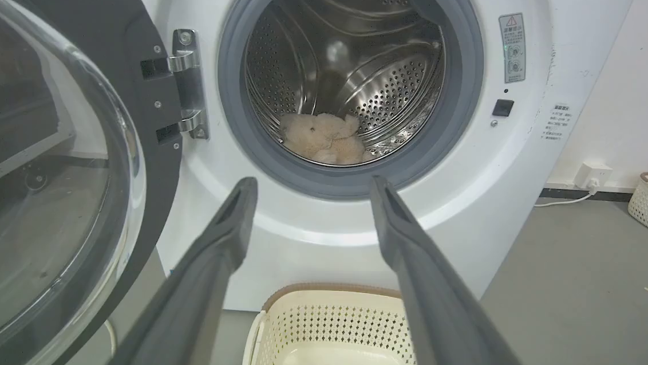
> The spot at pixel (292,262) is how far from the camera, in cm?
49.7 cm.
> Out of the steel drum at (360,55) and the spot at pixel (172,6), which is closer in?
The spot at pixel (172,6).
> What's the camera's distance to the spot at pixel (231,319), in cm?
58.4 cm.
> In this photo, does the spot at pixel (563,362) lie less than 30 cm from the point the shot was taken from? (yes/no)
No.
